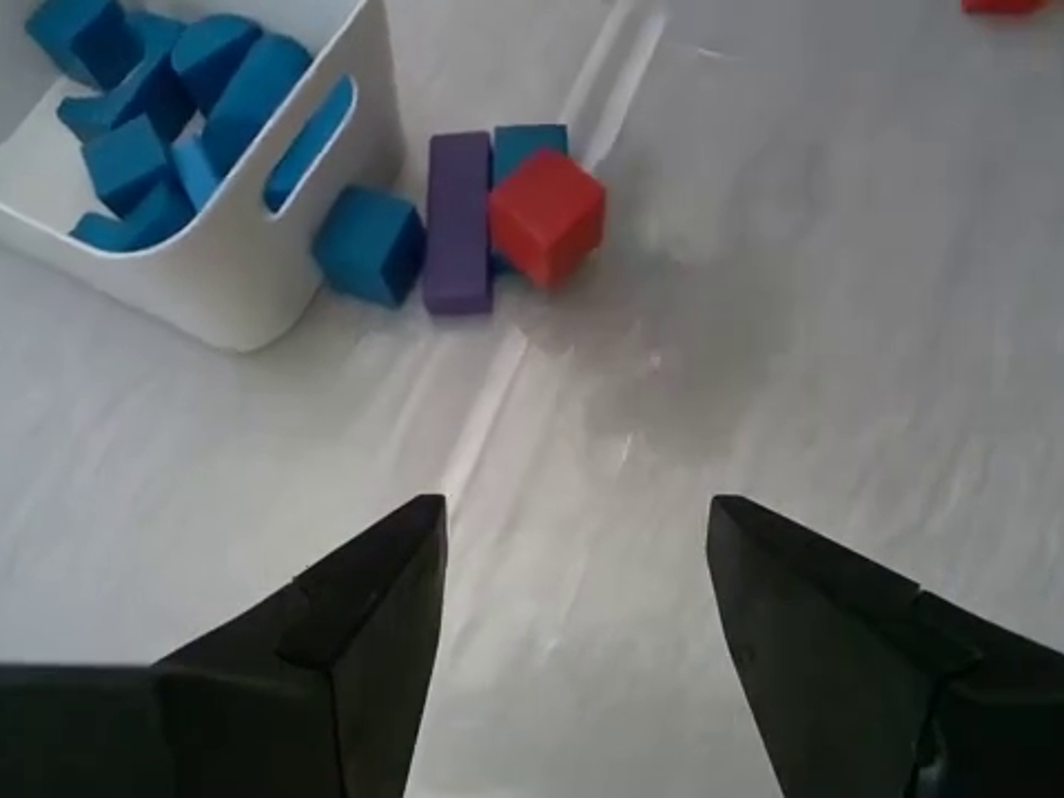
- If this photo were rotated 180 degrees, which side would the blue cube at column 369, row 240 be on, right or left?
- right
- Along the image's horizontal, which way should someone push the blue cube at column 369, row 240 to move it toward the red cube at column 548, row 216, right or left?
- right
